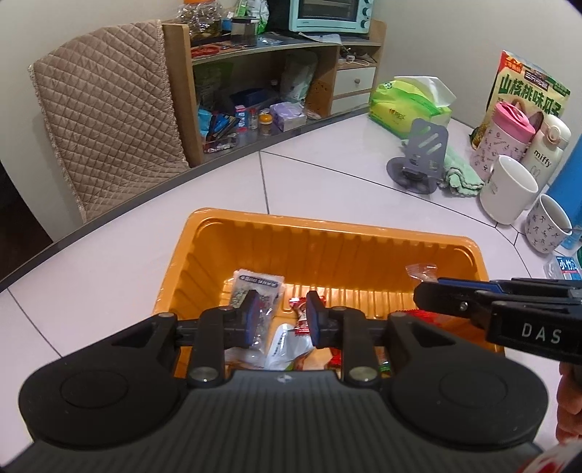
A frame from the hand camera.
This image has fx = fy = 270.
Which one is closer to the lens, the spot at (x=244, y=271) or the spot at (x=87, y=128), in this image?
the spot at (x=244, y=271)
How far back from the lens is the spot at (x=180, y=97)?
719 mm
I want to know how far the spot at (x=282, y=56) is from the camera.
1059 mm
